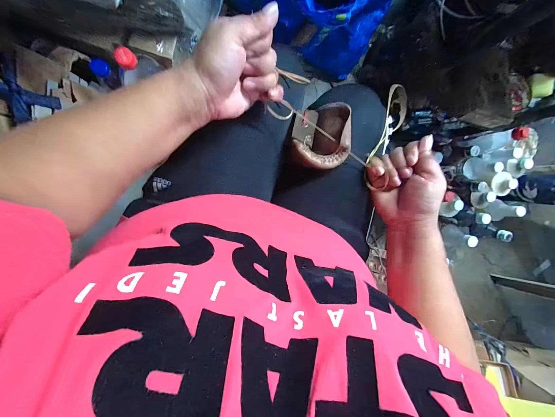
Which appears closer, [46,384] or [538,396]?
[46,384]

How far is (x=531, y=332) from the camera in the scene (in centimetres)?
95.1

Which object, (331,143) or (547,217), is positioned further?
(547,217)

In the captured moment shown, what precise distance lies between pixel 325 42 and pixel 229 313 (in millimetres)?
731

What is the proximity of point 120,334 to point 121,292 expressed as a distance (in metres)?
0.026

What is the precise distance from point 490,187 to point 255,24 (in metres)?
0.833

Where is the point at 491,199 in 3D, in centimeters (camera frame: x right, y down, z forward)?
(63.0, -2.7, 70.3)

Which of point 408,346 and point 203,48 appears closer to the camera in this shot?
point 408,346

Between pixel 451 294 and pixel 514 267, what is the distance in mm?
954

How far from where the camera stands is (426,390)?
0.476 feet

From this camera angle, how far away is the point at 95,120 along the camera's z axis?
0.630 feet

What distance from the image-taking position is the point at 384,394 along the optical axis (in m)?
0.135

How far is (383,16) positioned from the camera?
0.608m

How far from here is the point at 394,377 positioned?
0.142 m

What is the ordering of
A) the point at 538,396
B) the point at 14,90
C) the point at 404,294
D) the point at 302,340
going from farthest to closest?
the point at 538,396, the point at 14,90, the point at 404,294, the point at 302,340

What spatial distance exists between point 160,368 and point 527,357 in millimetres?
1240

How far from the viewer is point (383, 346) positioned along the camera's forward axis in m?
0.153

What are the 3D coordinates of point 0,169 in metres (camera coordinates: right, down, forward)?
(-0.202, -0.028, 0.174)

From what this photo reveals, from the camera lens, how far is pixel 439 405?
140 mm

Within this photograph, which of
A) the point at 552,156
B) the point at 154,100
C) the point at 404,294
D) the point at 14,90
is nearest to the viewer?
the point at 154,100

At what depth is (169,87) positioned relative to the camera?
0.214 meters

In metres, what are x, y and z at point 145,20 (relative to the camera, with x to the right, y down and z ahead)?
(-0.256, -0.364, 0.464)

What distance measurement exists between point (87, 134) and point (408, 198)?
0.341m
